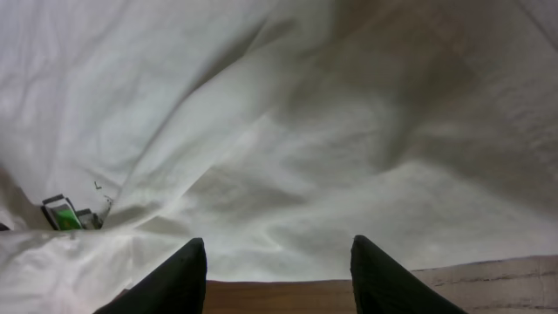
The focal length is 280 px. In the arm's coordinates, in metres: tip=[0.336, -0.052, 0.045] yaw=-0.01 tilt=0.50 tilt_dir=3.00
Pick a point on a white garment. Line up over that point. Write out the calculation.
White garment: pixel (282, 127)
Spot straight below the gripper: (329, 191)
Error right in the picture ≈ -0.027 m
Error up in the picture ≈ 0.029 m
Picture right, in the arm's axes = (cos(yaw), sin(yaw)) = (cos(-0.01), sin(-0.01)) = (1.000, -0.010)
Picture up, in the arm's axes = (-sin(yaw), cos(yaw)) = (0.010, 1.000)
Move = error right * picture right + error up * picture up = -0.027 * (1.000, -0.010) + 0.029 * (0.010, 1.000) = (-0.027, 0.029) m
Goal = tip + move = (0.336, -0.052) + (-0.027, 0.029) = (0.309, -0.023) m
Length of the move = sqrt((-0.027)^2 + 0.029^2) = 0.040 m
Lined up before the move (within 0.02 m)? 0.040 >= 0.02, so no
